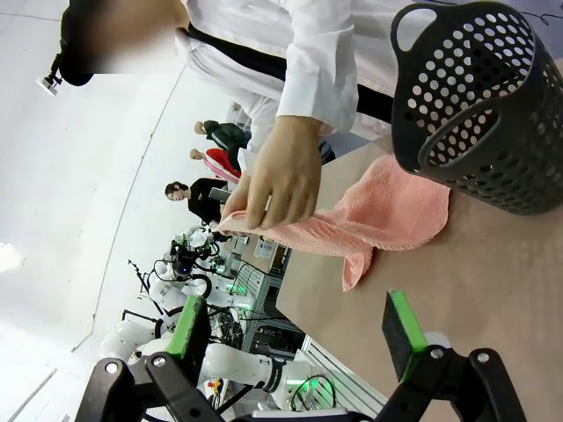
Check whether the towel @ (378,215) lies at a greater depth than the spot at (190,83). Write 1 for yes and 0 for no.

0

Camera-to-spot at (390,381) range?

50.0 cm.

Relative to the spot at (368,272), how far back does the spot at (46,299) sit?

333.5 cm.

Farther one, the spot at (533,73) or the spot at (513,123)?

The spot at (513,123).

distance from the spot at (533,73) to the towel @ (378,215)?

52.9 cm.

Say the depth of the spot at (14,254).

376.3 cm.

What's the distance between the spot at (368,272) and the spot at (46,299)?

538.9 cm.

